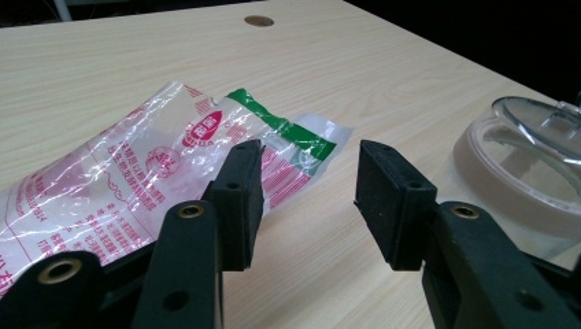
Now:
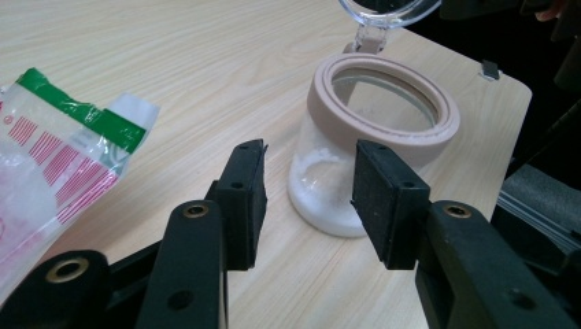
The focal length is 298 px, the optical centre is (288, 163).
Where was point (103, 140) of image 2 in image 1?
[292, 147]
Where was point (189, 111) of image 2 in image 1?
hidden
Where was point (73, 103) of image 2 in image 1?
[271, 116]
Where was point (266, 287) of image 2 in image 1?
[388, 296]
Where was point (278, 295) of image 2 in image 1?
[399, 306]
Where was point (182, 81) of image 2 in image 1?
[305, 107]
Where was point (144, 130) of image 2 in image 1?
[333, 144]
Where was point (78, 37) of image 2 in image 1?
[222, 63]
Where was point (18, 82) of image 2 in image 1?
[230, 97]
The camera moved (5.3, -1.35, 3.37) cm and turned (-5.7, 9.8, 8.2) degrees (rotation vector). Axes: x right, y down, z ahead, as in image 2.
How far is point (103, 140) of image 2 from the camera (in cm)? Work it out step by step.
Match in image 1: (292, 147)
Lens distortion: small
With the camera's turn undone = (292, 147) rotated by (5.7, -9.8, -8.2) degrees = (236, 120)
Disparity in x = 236 - 103 = 133 px
Pixels from centre = 236 - 288 = -52 px
Depth = (focal length * move right - pixels from centre * move ahead) / disparity = (298 * 5.3 - (-52) * 3.37) / 133 = (1579.4 - (-175.24)) / 133 = 1754.64 / 133 = 13.2 cm
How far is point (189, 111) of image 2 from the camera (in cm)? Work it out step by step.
Match in image 1: hidden, so can't triangulate
Depth by eye: about 25.6 cm
